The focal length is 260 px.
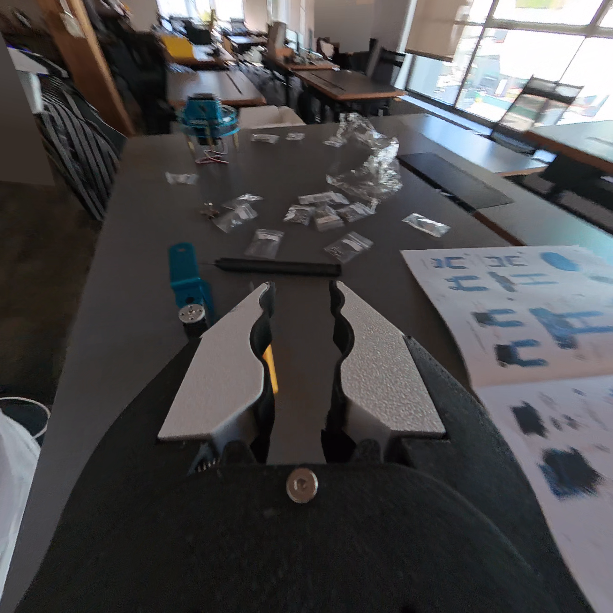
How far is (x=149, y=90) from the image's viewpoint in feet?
7.983

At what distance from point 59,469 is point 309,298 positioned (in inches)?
9.89

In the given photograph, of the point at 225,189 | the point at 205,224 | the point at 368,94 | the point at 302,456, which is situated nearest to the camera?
the point at 302,456

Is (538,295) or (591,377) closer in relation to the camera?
(591,377)

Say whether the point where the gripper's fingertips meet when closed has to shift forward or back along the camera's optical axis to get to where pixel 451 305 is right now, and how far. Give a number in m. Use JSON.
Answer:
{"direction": "forward", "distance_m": 0.142}

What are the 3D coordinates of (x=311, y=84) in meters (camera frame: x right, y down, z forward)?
(0.048, -2.294, 2.653)

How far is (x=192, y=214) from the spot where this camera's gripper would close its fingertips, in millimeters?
346

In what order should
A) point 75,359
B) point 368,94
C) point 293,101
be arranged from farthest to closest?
point 293,101, point 368,94, point 75,359

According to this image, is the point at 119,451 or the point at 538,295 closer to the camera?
the point at 119,451

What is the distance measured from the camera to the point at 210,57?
10.176 feet

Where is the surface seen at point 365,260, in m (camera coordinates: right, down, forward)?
(0.080, -0.063, 0.353)

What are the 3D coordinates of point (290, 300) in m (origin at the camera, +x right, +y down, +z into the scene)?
(-0.019, -0.007, 0.302)

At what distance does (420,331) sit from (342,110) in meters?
2.988

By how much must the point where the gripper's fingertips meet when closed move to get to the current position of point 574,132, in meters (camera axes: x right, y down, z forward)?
(1.082, -0.688, 0.882)

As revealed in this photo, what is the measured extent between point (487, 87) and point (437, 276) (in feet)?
14.881

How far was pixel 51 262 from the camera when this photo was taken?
1.847 m

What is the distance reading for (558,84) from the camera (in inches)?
72.45

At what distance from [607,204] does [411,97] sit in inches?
182.46

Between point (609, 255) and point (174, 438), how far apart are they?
1.918 ft

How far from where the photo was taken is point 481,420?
2.61 inches

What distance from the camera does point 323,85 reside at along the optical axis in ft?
8.449

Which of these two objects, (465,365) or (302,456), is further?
(465,365)

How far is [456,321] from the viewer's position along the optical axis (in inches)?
10.83

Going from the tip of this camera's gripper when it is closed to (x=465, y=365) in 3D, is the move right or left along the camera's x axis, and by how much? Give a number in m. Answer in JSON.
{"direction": "right", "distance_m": 0.159}

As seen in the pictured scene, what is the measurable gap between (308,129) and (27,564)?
866 mm

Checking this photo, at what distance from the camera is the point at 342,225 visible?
40.4cm

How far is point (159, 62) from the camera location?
10.653 feet
